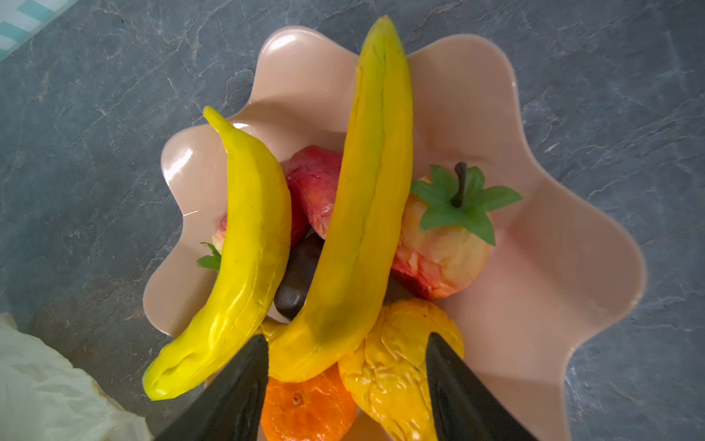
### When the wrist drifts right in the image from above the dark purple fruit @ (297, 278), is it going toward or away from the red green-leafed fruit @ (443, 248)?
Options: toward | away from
toward

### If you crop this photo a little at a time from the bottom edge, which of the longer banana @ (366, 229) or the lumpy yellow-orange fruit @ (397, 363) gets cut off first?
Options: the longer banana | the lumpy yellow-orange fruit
the lumpy yellow-orange fruit

